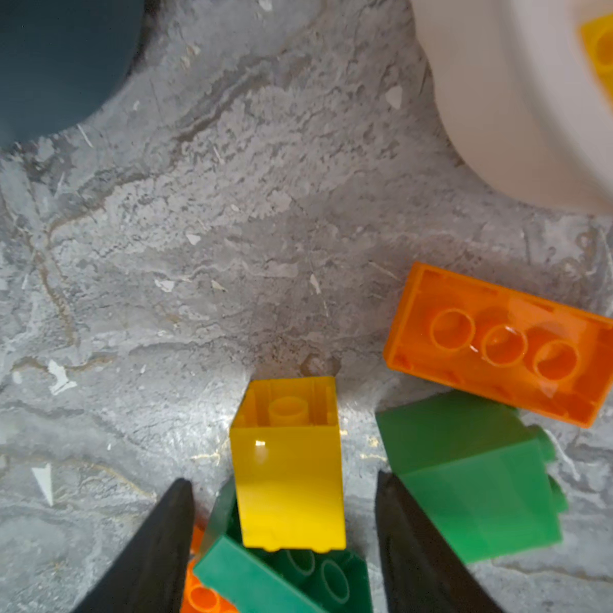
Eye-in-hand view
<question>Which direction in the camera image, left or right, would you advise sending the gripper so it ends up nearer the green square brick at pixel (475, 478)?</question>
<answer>Right.</answer>
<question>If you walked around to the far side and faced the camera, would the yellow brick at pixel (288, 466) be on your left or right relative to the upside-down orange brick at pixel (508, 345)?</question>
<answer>Right.</answer>
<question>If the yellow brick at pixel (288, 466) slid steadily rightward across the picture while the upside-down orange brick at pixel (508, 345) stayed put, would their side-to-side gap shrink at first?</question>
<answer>Yes.</answer>
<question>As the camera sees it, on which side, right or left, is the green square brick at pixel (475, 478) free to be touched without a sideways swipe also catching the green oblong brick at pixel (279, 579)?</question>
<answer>Right.</answer>
